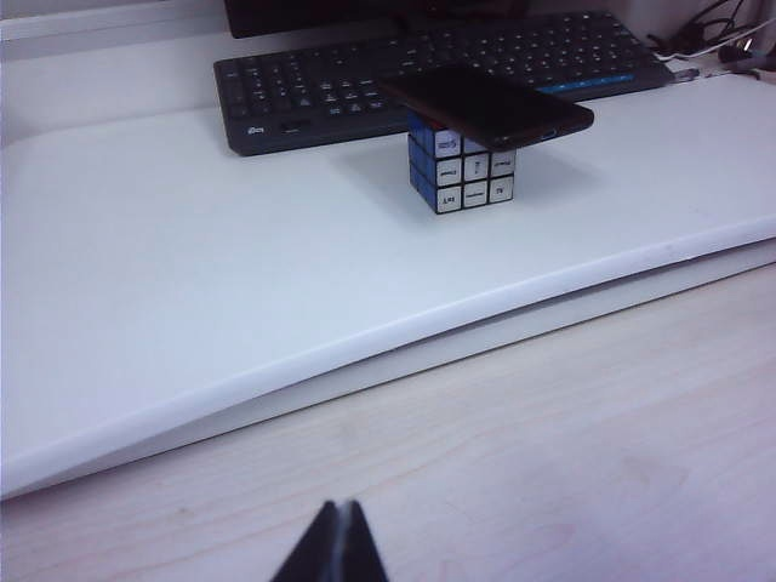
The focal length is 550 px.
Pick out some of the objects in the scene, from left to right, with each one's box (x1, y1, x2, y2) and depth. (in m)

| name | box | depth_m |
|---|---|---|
| black keyboard | [215, 11, 673, 155] | 0.509 |
| black smartphone | [378, 65, 594, 152] | 0.330 |
| rubik's cube | [409, 112, 515, 213] | 0.358 |

